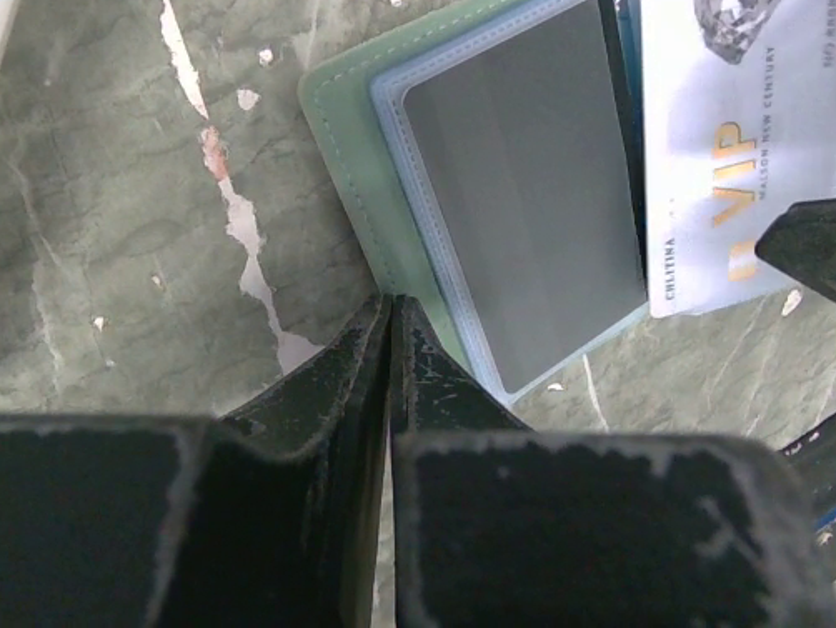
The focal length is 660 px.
Operator: How far past the fingertips, in the pointing direction, is the grey card seen at 515,127 (millimetres)? Leave out the unit.
Robot: 26
Operator: Left of the end effector or right of it, where's the grey card seen at 515,127?
Robot: right
